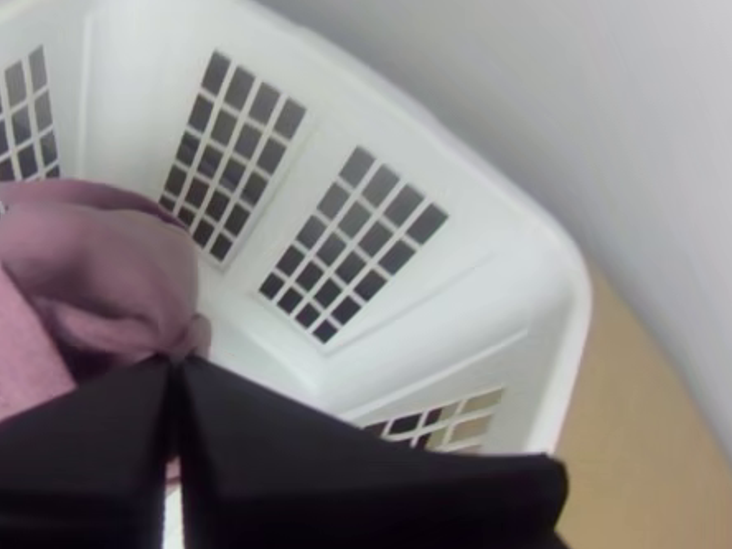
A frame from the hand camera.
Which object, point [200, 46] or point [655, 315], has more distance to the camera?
Point [655, 315].

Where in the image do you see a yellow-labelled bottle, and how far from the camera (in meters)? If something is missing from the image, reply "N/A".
N/A

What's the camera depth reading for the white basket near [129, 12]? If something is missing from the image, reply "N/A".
Close to 0.356m.

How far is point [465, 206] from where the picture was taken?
0.378m, roughly.

